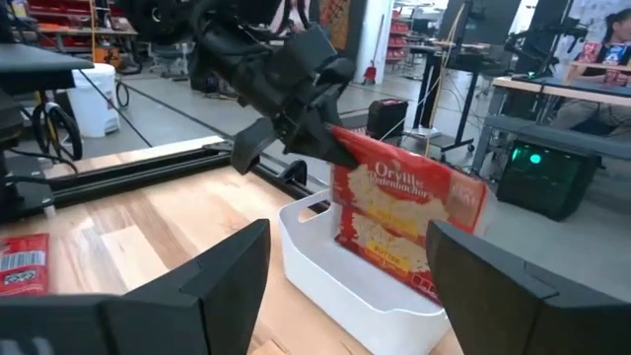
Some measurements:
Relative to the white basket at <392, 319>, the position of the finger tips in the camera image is higher.
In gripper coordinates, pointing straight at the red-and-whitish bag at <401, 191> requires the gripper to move down.
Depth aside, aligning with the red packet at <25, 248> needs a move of 34.8 cm to the left and 14.6 cm down.
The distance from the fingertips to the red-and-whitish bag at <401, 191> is 21.5 cm.
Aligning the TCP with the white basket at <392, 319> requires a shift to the right.
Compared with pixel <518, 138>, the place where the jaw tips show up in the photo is lower.
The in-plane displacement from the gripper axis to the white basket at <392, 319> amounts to 4.9 cm to the right and 14.6 cm down.
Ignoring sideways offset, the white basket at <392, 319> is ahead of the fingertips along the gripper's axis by 10.9 cm.
